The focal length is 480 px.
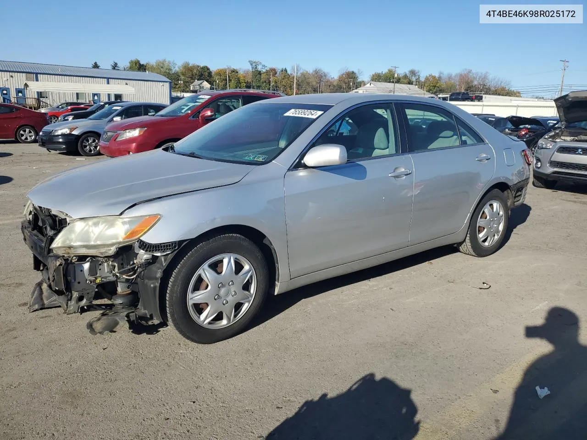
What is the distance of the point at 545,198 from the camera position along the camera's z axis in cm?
917

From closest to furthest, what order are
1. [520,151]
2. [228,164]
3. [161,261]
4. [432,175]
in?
[161,261]
[228,164]
[432,175]
[520,151]

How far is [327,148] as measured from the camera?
3574 mm

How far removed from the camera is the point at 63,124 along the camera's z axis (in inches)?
533

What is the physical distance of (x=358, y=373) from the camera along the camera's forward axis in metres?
3.12

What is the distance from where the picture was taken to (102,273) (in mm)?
3104

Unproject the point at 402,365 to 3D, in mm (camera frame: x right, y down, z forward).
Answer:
(728, 971, 3236)

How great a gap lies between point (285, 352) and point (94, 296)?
52.3 inches

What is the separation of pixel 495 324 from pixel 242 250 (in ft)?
6.99

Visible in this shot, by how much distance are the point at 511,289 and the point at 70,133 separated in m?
12.3

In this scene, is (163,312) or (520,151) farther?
(520,151)

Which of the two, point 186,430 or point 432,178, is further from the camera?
point 432,178

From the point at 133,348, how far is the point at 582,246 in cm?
537

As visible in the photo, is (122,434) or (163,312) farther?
(163,312)

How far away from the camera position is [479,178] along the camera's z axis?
493cm

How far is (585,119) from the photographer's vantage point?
9211 millimetres

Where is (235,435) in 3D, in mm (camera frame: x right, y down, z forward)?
(-306, 1135, 2551)

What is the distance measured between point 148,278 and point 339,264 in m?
1.58

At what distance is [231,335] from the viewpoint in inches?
137

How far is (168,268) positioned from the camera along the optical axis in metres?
3.13

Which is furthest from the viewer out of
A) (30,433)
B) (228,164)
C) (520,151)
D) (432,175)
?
(520,151)

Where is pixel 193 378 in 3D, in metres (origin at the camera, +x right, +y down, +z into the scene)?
(-0.63, 0.99, 3.04)

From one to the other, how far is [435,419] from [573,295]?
2.51 meters
